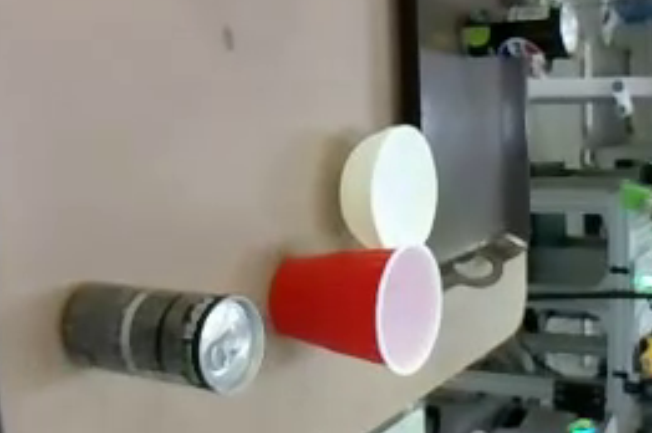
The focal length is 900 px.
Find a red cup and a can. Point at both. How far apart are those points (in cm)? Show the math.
Red cup: at (369, 307), depth ~ 70.4 cm
Can: at (202, 339), depth ~ 50.0 cm
Gap across the image ~ 9.0 cm
Depth gap = 70.4 - 50.0 = 20.4 cm
Total distance = sqrt(gap across the image**2 + depth gap**2) = sqrt(9.0**2 + 20.4**2) = 22.3 cm
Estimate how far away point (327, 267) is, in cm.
74.5
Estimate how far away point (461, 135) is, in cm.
106.1
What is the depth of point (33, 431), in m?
0.54
